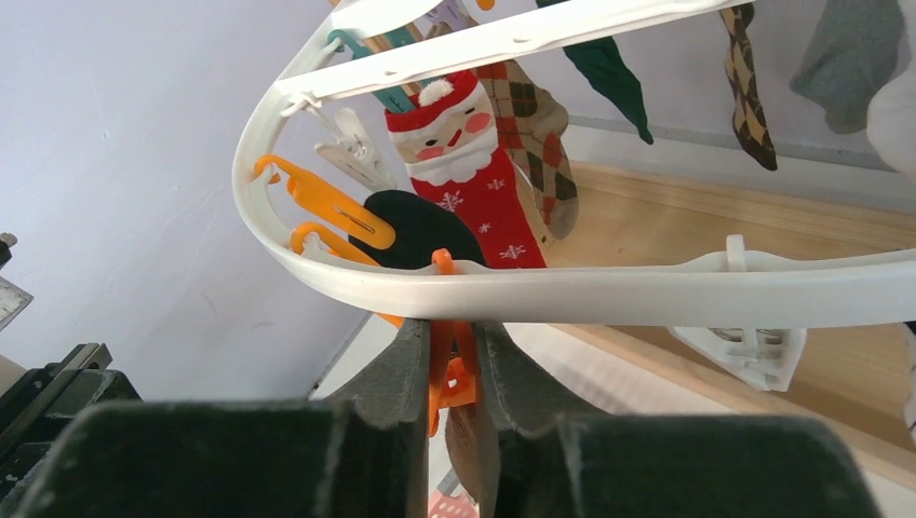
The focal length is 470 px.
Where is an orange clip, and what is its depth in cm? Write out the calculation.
Position in the image: (315, 194)
Edges: (258, 161), (393, 242)
Span in pixels = sqrt((393 - 258)^2 + (242 - 161)^2) = 157 px
Real span ≈ 6.9 cm
Depth = focal length * real span / span in pixels = 470 * 6.9 / 157 = 20.7 cm
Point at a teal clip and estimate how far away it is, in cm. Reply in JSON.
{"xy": [405, 107], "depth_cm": 32.2}
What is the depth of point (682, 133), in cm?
68.4
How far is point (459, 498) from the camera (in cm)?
51.4
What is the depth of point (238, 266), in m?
0.703
